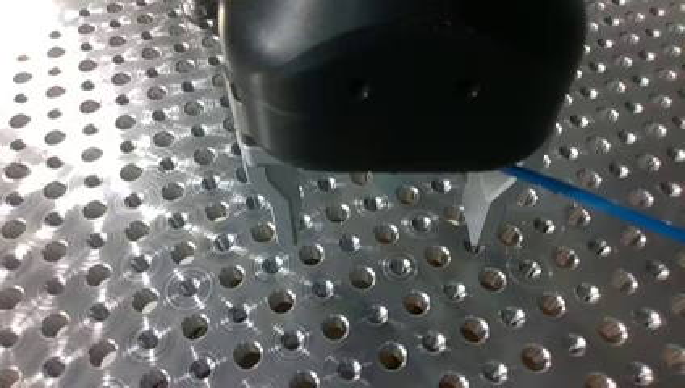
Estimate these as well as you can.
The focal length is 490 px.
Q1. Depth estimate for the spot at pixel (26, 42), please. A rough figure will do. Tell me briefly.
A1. I'd say 9 in.

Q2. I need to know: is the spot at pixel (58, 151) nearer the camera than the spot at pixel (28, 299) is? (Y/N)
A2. N.

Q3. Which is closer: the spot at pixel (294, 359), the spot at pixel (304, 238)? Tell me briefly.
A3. Should be the spot at pixel (294, 359).

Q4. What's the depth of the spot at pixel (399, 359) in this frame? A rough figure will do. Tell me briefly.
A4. Roughly 6 in.

